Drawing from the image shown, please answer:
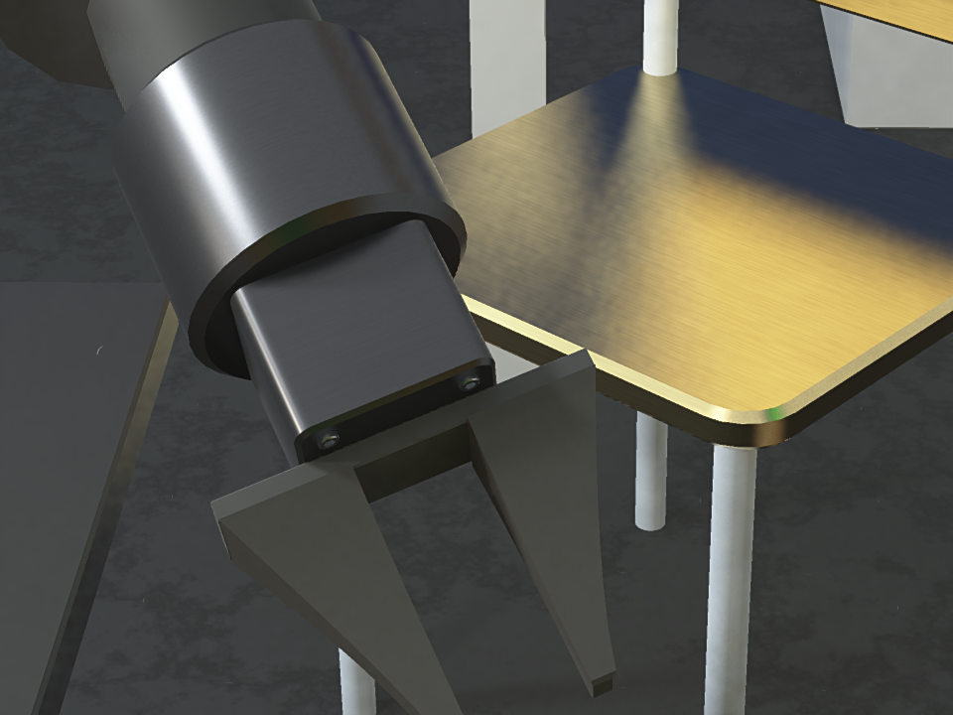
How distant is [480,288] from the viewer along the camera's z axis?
168.6 cm

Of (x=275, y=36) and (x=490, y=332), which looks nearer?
(x=275, y=36)

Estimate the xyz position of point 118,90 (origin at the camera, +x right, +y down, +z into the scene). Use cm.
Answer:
(-8.9, -6.6, 59.5)

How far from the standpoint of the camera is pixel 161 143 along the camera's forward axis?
1.827 feet

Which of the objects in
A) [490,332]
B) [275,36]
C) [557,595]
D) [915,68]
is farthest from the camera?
[915,68]

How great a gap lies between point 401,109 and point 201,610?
63.24 inches

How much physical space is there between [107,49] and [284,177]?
0.258 ft

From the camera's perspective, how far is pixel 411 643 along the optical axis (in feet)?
1.698

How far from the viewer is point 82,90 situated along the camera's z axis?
3129mm

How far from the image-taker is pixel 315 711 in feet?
6.594

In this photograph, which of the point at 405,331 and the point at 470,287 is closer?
the point at 405,331

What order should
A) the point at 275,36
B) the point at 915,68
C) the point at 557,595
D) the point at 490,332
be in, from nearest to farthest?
1. the point at 557,595
2. the point at 275,36
3. the point at 490,332
4. the point at 915,68

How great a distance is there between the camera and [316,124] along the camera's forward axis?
1.796 feet

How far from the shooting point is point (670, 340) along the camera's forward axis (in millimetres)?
1618

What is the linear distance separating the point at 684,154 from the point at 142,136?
4.370 feet

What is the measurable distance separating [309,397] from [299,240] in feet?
0.121

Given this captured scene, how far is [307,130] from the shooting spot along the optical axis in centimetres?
54.6

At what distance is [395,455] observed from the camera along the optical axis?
1.757 ft

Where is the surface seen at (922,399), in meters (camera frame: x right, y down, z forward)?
(0.452, 0.043, 2.424)

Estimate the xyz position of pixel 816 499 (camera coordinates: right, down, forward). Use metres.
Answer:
(0.323, 0.134, 2.272)

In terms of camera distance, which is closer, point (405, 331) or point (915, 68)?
point (405, 331)

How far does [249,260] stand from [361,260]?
0.026 metres

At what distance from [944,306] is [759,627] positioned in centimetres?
52.6
